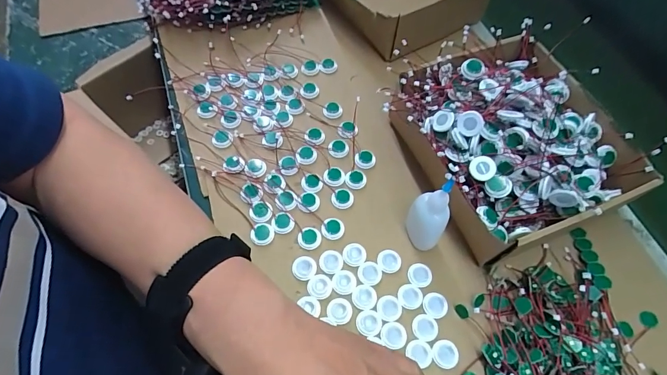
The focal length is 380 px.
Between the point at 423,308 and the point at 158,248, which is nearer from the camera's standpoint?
the point at 158,248

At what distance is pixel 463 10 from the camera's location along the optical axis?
50.8 centimetres

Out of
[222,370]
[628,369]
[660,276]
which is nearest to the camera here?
[222,370]

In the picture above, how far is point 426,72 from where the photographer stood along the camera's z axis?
1.316 feet

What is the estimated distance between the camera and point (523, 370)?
1.029 feet

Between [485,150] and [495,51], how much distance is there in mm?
146

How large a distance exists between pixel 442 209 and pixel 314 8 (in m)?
0.377

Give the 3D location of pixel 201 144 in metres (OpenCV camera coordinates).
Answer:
(-0.149, -0.049, 0.432)

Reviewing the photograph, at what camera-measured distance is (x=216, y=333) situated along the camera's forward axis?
0.246m

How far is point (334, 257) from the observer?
37.3 centimetres

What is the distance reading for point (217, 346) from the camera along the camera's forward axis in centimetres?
24.5

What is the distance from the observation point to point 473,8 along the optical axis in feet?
1.711

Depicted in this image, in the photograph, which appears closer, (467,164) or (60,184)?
(60,184)

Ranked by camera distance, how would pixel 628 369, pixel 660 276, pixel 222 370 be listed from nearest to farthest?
pixel 222 370 < pixel 628 369 < pixel 660 276

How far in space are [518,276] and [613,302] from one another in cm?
9.0

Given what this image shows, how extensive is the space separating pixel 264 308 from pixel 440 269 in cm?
19.0

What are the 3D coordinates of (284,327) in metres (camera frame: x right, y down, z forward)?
(-0.033, 0.095, 0.260)

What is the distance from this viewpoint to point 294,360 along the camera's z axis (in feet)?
0.812

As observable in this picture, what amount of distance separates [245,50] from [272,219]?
233 millimetres

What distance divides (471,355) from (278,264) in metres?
0.193

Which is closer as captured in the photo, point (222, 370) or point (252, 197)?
point (222, 370)

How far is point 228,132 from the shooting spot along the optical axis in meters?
0.439

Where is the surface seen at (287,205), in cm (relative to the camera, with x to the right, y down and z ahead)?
(-4.8, 1.9, 39.5)
